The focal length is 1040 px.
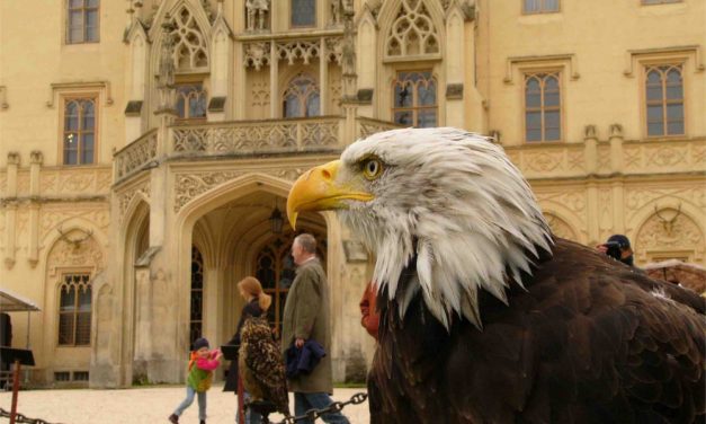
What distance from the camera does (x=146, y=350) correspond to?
71.0 ft

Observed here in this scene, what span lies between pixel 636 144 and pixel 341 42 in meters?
7.47

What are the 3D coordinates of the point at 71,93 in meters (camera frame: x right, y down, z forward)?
(-7.56, -3.19, 28.00)

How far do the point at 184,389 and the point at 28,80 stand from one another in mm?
12121

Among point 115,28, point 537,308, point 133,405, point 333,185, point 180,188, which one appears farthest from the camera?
point 115,28

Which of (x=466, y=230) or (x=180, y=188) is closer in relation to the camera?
(x=466, y=230)

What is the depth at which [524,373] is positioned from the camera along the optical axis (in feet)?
9.43

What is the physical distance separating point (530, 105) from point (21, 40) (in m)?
13.8

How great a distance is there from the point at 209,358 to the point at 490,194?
9977 mm

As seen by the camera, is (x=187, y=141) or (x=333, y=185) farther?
(x=187, y=141)

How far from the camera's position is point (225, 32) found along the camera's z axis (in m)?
25.2

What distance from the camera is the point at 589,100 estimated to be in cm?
2555

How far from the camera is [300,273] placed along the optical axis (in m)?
8.54

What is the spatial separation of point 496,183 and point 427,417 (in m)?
0.72

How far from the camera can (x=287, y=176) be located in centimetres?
2159

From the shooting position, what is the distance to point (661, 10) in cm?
2555

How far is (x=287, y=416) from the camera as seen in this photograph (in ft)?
25.8

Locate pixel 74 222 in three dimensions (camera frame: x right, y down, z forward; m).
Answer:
(-7.26, 0.28, 27.23)

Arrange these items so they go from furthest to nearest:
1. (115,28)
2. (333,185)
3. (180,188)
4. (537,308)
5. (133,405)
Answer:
(115,28) → (180,188) → (133,405) → (333,185) → (537,308)

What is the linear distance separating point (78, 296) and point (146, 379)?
638 centimetres

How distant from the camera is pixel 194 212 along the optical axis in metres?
22.2

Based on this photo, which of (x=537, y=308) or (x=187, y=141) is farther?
(x=187, y=141)

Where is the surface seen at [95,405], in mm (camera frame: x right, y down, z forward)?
(-4114, 3081, 16641)
